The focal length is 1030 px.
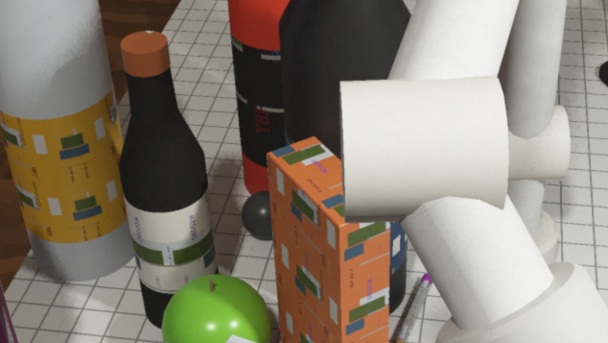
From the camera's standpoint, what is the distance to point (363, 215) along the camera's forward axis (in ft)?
1.295

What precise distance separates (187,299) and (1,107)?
19.6 cm

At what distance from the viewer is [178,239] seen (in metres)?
0.723

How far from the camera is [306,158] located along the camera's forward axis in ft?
2.149

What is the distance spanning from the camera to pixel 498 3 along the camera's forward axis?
17.14 inches

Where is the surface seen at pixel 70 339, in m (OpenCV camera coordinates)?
(-0.176, 0.126, 0.774)

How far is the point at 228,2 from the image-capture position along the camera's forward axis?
0.812 meters

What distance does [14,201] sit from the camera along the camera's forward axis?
2269 mm

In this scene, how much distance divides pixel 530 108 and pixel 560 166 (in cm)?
5.3

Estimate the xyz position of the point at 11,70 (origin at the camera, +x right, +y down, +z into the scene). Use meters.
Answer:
(-0.202, -0.069, 0.714)

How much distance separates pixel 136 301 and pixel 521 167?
1.027ft

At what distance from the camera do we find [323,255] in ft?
2.078

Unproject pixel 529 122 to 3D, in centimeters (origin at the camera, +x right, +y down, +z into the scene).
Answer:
(16.0, -3.5, 72.7)

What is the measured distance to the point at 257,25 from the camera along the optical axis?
0.794 metres

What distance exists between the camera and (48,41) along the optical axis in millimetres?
702
